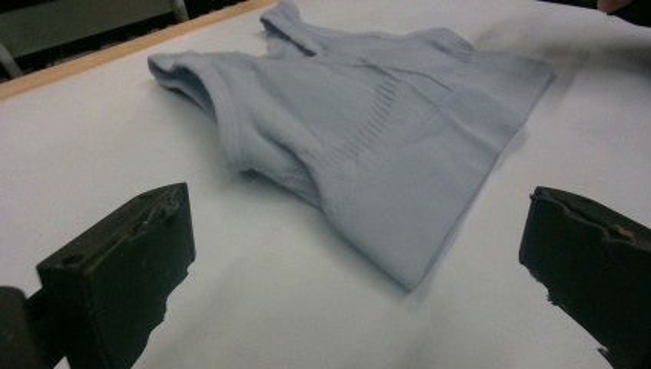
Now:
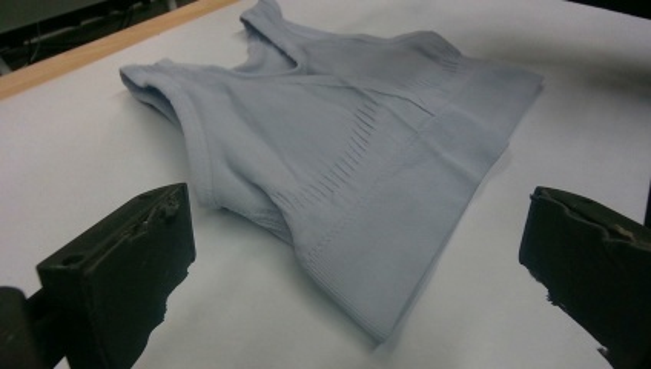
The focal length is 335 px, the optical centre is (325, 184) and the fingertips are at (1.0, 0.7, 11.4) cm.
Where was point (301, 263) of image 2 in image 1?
[328, 216]
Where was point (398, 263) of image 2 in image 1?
[424, 220]
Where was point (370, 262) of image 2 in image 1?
[396, 217]
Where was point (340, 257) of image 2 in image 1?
[366, 211]
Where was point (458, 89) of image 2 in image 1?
[473, 75]
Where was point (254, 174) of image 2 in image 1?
[281, 136]
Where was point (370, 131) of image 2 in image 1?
[391, 103]
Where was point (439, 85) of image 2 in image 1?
[455, 71]
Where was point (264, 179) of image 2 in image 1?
[291, 140]
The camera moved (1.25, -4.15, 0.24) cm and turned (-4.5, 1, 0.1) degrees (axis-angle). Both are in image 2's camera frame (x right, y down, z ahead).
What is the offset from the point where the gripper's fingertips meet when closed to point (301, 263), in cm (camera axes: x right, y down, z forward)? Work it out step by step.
Same point in image 1: (328, 216)
Lens distortion: small
Without the rotation = (328, 216) rotated by (4.5, -1, -0.1) degrees = (322, 190)
Disparity in y = 190 − 263 = -73 px
Pixels from centre = 190 − 184 = 6 px
Depth = (focal length × move down − pixels from centre × move ahead) ÷ disparity = (335 × (-4.15) − 6 × 0.24) ÷ (-73) = (-1390.25 − 1.44) ÷ (-73) = -1391.69 ÷ (-73) = 19.1 cm
Right of the camera = (x − centre x) × depth ÷ focal length = (301 − 325) × 19.1 ÷ 335 = -1.4 cm
Down from the camera = (y − centre y) × depth ÷ focal length = (263 − 184) × 19.1 ÷ 335 = 4.5 cm
From the fingertips = (right, down, depth) − fingertips = (-1.4, 4.5, 19.1) − (1.0, 0.7, 11.4) = (-2.4, 3.8, 7.7) cm
Between the fingers? no
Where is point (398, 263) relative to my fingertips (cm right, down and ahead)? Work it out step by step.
Same point in image 1: (424, 220)
Lens distortion: small
Without the rotation = (424, 220) rotated by (4.5, -1, -0.1) degrees = (417, 193)
Disparity in y = 193 − 263 = -70 px
Pixels from centre = 193 − 184 = 9 px
Depth = (focal length × move down − pixels from centre × move ahead) ÷ disparity = (335 × (-4.15) − 9 × 0.24) ÷ (-70) = (-1390.25 − 2.16) ÷ (-70) = -1392.41 ÷ (-70) = 19.9 cm
Right of the camera = (x − centre x) × depth ÷ focal length = (398 − 325) × 19.9 ÷ 335 = 4.3 cm
Down from the camera = (y − centre y) × depth ÷ focal length = (263 − 184) × 19.9 ÷ 335 = 4.7 cm
From the fingertips = (right, down, depth) − fingertips = (4.3, 4.7, 19.9) − (1.0, 0.7, 11.4) = (3.3, 4.0, 8.5) cm
Between the fingers? no
